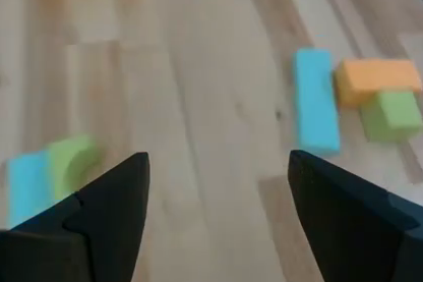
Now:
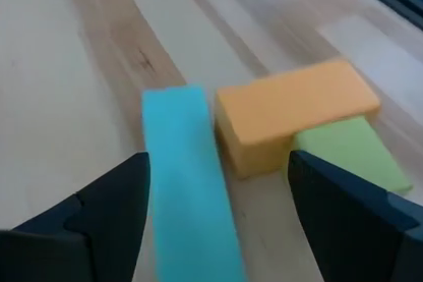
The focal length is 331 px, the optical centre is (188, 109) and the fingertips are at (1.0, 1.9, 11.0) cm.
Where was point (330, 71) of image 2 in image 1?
[403, 67]
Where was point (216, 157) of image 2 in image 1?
[332, 94]
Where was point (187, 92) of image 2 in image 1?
[320, 55]
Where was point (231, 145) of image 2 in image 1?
[342, 89]
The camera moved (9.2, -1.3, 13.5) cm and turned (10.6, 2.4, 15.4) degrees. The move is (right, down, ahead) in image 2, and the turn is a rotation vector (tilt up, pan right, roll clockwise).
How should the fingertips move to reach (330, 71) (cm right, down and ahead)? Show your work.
In image 1: (403, 67)
Lens distortion: small, but the shift is too small to rely on once the turn is undone
Depth ≈ 13.9 cm
Right of the camera = (x - centre x) * depth / focal length = (330 - 188) * 13.9 / 331 = 6.0 cm
Down from the camera = (y - centre y) * depth / focal length = (71 - 109) * 13.9 / 331 = -1.6 cm
Offset = (right, down, depth) - fingertips = (6.0, -1.6, 13.9) - (1.0, 1.9, 11.0) = (5.0, -3.5, 2.9) cm
Between the fingers? no
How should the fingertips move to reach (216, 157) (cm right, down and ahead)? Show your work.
In image 1: (332, 94)
Lens distortion: small
Without the rotation = (332, 94) rotated by (-10.6, -2.4, -15.4) degrees = (315, 119)
Shift in x = 315 - 216 = 99 px
Pixels from centre = 315 - 188 = 127 px
Depth = (focal length * move right - pixels from centre * move ahead) / shift = (331 * 9.2 - 127 * 13.5) / 99 = (3045.2 - 1714.5) / 99 = 1330.7 / 99 = 13.4 cm
Right of the camera = (x - centre x) * depth / focal length = (216 - 188) * 13.4 / 331 = 1.1 cm
Down from the camera = (y - centre y) * depth / focal length = (157 - 109) * 13.4 / 331 = 1.9 cm
Offset = (right, down, depth) - fingertips = (1.1, 1.9, 13.4) - (1.0, 1.9, 11.0) = (0.1, 0.0, 2.4) cm
Between the fingers? no
